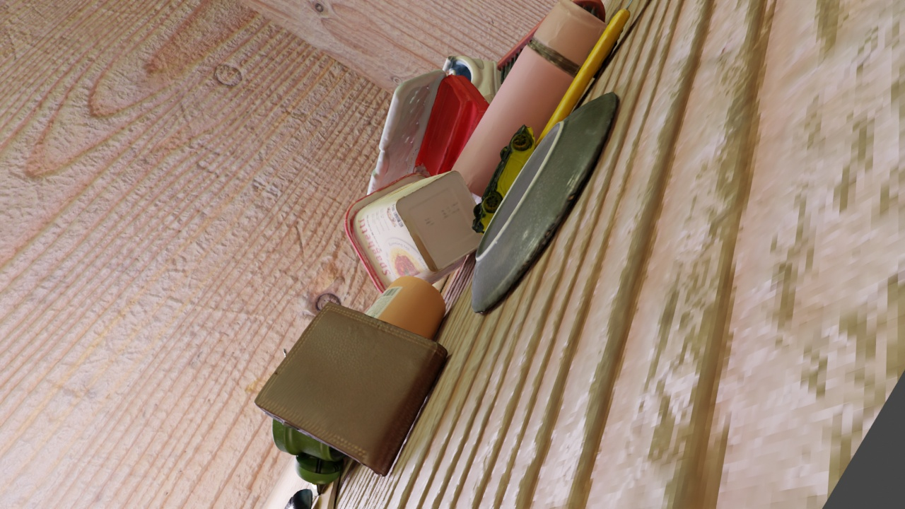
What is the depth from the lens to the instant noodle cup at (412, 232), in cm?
65.2
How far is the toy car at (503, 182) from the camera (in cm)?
57.2
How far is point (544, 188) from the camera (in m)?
0.443
